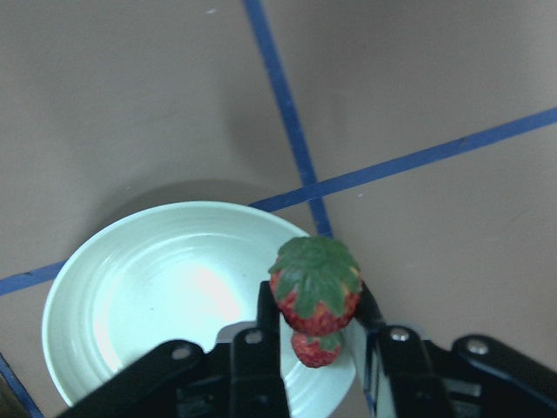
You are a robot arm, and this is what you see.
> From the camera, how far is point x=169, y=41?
8.7 inches
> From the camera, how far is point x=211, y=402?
3.1 inches
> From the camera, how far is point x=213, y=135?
9.4 inches
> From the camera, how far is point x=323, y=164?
9.9 inches
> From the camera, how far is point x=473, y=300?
11.8 inches
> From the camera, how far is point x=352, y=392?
12.5 inches
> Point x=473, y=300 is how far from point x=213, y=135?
8.6 inches
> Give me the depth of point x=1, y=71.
8.6 inches
